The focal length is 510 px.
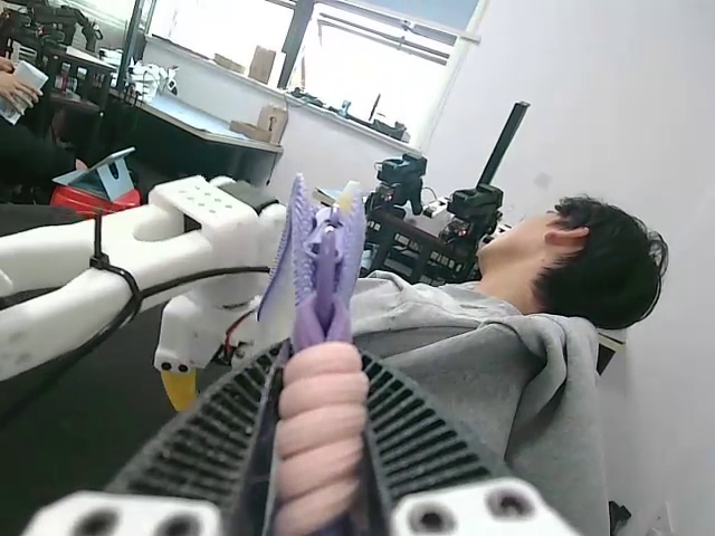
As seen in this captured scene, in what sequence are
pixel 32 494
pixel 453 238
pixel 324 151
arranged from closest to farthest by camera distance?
pixel 32 494 < pixel 453 238 < pixel 324 151

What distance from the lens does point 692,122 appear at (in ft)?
5.188

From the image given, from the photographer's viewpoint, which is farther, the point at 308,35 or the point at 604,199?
the point at 308,35

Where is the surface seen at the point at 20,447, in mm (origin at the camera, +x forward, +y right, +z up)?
(349, -229, -129)

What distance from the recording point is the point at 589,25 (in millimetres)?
1706

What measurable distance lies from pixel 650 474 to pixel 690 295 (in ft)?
1.803

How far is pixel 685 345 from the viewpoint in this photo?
4.888 ft

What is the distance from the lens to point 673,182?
1.613 m

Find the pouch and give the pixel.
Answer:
[325, 280]

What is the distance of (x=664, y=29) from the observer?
5.258 feet

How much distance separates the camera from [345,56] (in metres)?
2.179

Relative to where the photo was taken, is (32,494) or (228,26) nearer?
(32,494)

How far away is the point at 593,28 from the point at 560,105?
0.262 m

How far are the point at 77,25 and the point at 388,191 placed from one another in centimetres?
169.5

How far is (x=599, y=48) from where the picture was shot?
5.570 feet

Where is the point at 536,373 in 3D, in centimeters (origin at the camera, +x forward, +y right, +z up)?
(55.1, 20.1, -12.3)

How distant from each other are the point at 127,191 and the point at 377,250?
1122mm

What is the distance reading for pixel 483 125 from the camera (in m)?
1.897
